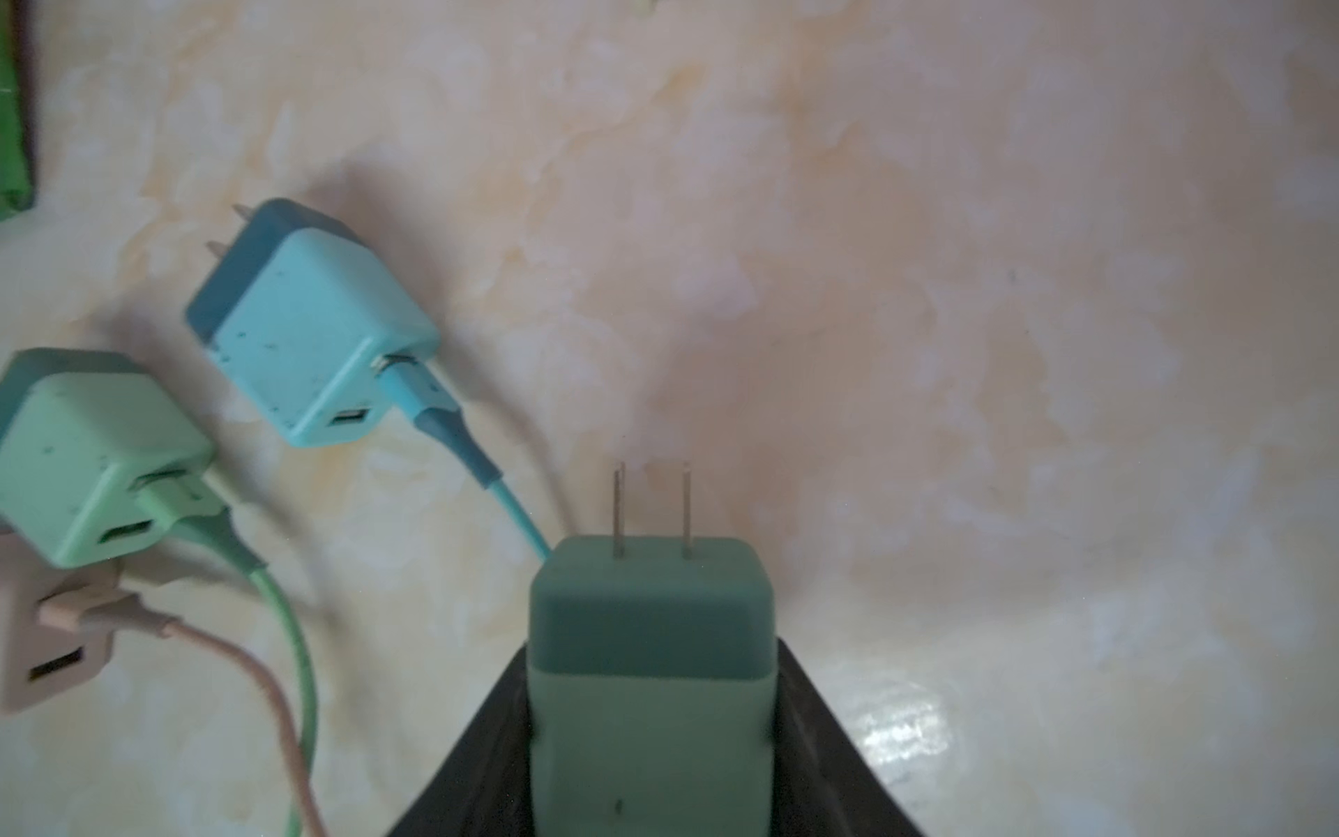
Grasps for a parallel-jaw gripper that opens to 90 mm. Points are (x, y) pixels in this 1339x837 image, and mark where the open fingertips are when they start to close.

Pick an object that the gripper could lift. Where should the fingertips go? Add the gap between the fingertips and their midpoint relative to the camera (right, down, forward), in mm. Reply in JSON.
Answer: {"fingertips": [[337, 488], [484, 319]], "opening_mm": 62, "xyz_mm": [-65, 2, 127]}

